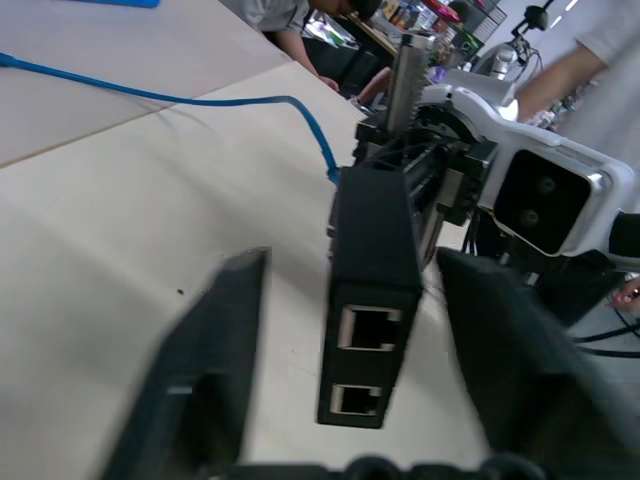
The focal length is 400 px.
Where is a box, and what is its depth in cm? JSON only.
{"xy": [371, 290], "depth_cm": 7.9}
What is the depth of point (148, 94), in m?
0.339
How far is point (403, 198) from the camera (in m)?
0.100
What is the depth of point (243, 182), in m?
0.338
